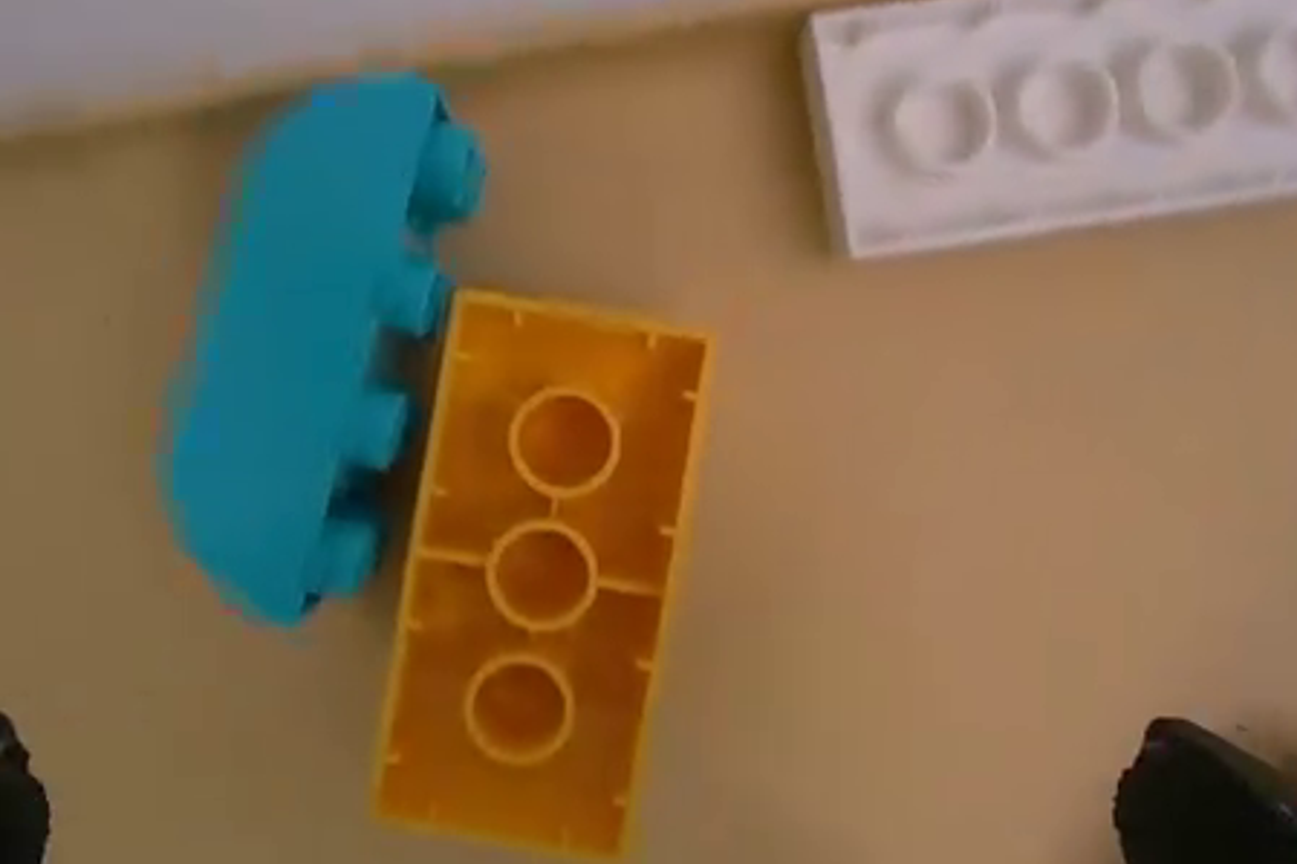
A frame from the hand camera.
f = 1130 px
If I drag the curved turquoise plastic block @ (290, 411) straight toward the white block @ (1116, 93), which way does it move in the image, left or right?
Right

Suppose someone at the camera is told the curved turquoise plastic block @ (290, 411) is rightward of the orange-yellow block @ (564, 432). Were they told the truth?
No

If a laser pointer held at the orange-yellow block @ (564, 432) put its dot on the white block @ (1116, 93), in which direction across the image was it shining, right or left?
Right

If this photo were flipped upside down, would the curved turquoise plastic block @ (290, 411) appear above the white block @ (1116, 93)?
Yes

